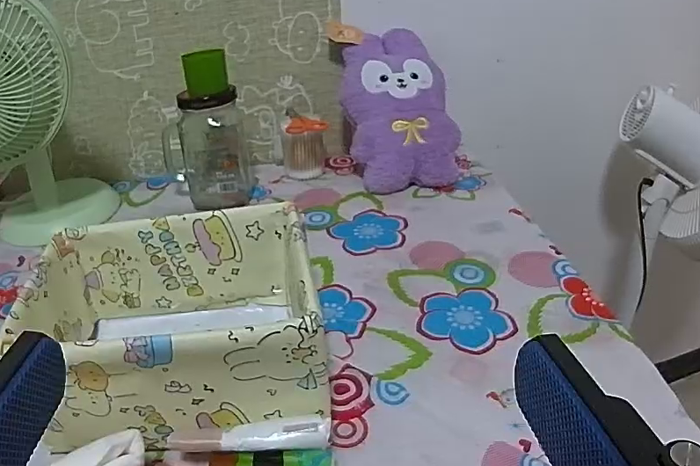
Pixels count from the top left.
**Question:** If the green lid stays put and the purple plush rabbit is nudged so they touch, which way is the purple plush rabbit nudged, right or left, as the camera sees it?
**Answer:** left

**Question:** Would 'it's to the left of the purple plush rabbit' be a correct hint for locating the green lid in this photo?
**Answer:** yes

**Question:** When the pale yellow cartoon-print box @ (x=189, y=373) is dragged toward the photo's centre, which side of it leads, right or left?
**Answer:** right

